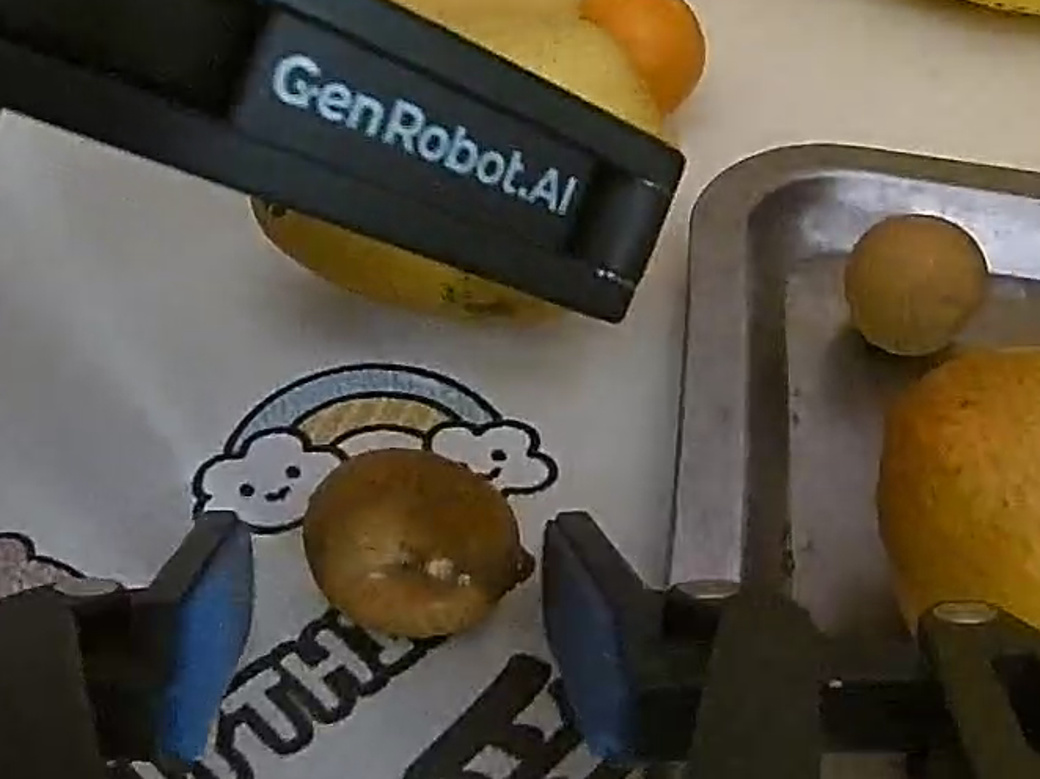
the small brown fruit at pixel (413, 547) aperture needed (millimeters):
28
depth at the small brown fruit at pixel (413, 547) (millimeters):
149
